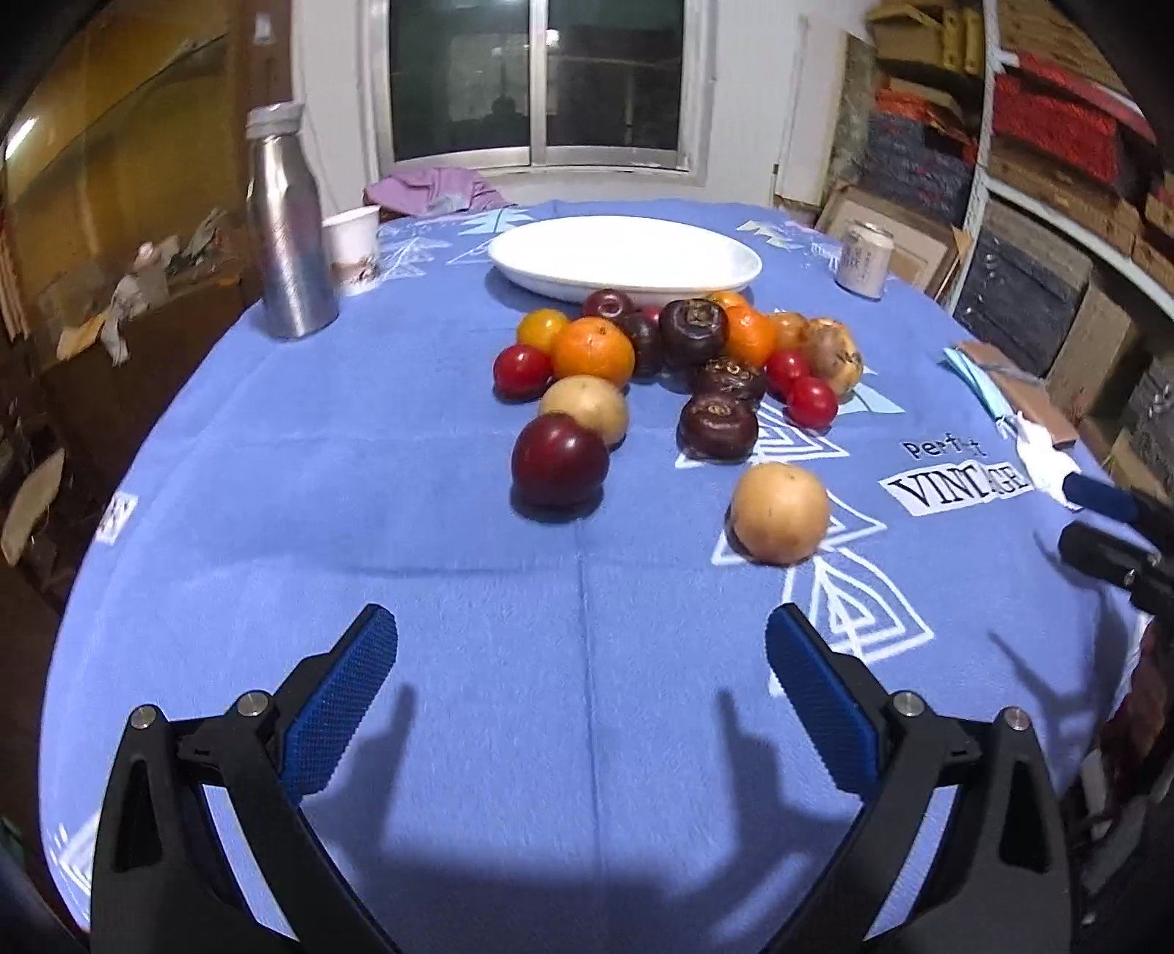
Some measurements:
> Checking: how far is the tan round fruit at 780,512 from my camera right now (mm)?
164 mm
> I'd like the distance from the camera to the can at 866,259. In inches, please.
15.7 in
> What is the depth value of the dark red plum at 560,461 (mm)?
176 mm
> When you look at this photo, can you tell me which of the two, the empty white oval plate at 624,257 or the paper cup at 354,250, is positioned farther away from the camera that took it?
The empty white oval plate
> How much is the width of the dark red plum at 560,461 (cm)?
4.0 cm
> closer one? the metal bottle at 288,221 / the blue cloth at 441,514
The blue cloth
